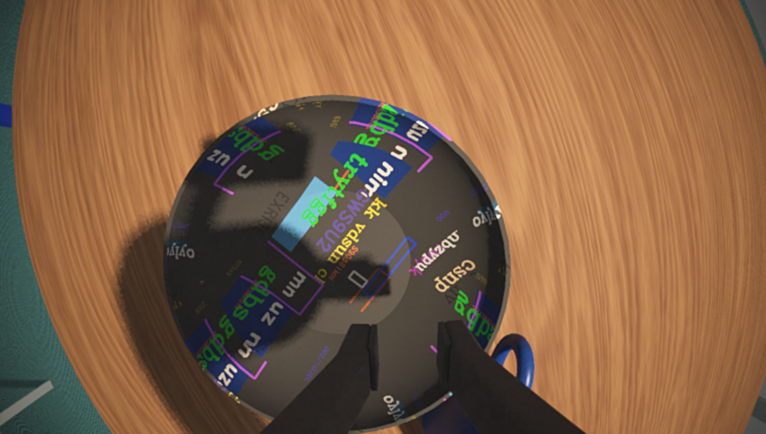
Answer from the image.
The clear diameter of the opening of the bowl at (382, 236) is 16 centimetres.
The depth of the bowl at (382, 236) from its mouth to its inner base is 5 centimetres.
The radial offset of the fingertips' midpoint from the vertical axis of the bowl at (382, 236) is 3 centimetres.
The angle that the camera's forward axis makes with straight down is 6 deg.
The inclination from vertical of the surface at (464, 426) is 0 deg.
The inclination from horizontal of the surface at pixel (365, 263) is 0 deg.
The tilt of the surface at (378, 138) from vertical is 39 deg.
